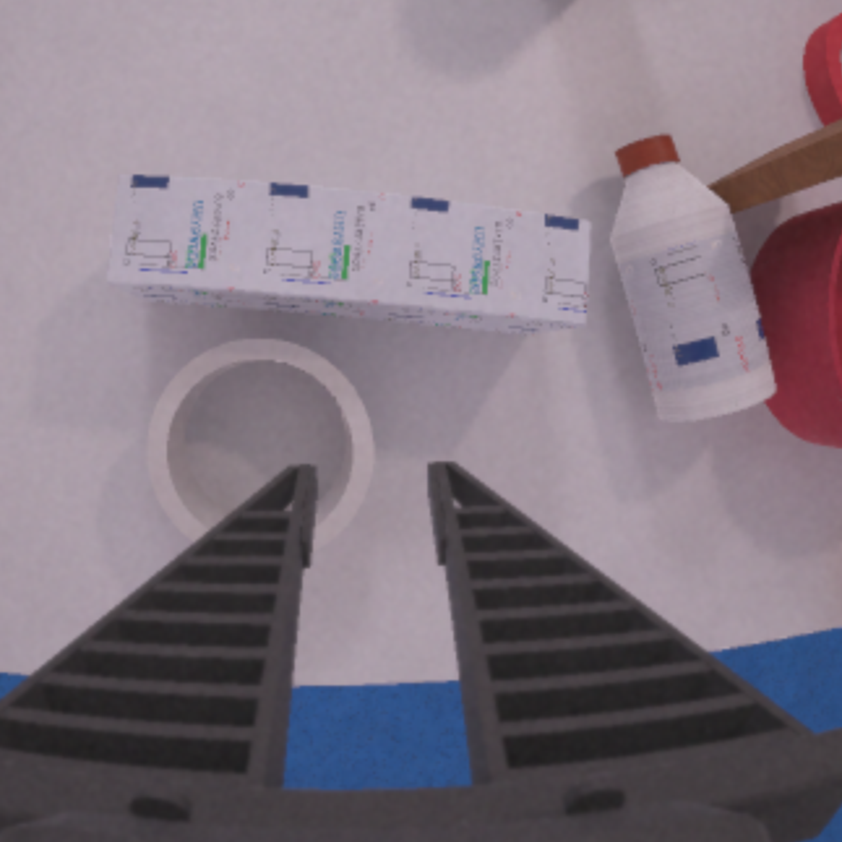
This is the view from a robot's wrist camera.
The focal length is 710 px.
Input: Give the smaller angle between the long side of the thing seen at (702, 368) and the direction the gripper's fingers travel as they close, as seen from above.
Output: Approx. 74°
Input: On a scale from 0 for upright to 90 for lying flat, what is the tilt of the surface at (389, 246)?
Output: Approx. 90°
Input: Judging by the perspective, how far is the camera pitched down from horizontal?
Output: Approx. 80°
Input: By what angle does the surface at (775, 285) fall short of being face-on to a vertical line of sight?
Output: Approx. 90°
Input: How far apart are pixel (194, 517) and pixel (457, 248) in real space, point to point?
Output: Approx. 0.149 meters
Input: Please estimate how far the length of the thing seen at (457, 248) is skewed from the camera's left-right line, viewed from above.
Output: Approx. 5°
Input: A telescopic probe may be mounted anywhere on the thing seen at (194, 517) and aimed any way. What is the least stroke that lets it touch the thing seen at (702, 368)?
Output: Approx. 0.136 meters
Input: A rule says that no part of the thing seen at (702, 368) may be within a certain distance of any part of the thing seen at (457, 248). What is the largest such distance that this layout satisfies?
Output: Approx. 0.032 meters
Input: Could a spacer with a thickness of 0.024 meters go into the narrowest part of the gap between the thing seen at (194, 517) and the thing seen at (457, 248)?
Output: No
